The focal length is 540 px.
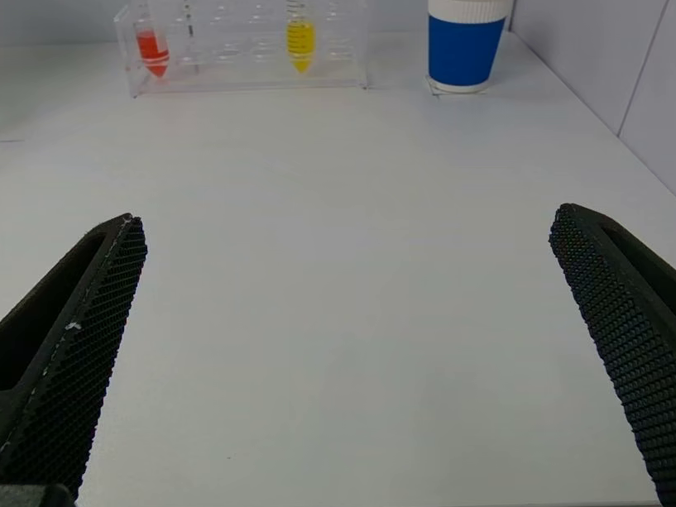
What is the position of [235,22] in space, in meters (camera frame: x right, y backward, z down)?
(-0.124, -0.638, -0.278)

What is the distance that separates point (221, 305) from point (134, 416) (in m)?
0.08

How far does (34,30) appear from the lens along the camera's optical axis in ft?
2.11

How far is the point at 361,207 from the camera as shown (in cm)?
36.9

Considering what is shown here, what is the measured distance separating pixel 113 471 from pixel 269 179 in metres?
0.24

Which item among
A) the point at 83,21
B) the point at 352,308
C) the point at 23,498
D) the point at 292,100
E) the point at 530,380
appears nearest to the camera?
the point at 23,498

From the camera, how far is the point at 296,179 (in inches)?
15.68

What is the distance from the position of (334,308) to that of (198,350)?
7.4cm

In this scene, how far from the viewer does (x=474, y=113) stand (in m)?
0.48

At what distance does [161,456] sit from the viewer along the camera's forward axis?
8.75 inches

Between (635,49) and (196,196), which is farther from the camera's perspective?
(635,49)

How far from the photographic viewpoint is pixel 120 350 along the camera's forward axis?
268 mm

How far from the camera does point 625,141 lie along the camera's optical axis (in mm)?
441

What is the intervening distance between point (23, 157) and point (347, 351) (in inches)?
12.99

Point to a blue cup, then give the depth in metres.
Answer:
(466, 34), 0.475 metres

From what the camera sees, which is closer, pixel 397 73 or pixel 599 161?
pixel 599 161

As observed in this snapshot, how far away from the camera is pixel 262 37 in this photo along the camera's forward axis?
557mm

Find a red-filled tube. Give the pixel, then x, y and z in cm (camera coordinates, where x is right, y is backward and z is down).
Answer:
(152,47), at (-18.0, -50.9, -19.9)

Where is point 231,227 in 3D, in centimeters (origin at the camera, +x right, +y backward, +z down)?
(-7.0, -34.9, -1.7)

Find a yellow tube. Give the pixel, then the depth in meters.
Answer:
(300, 34), 0.505 meters
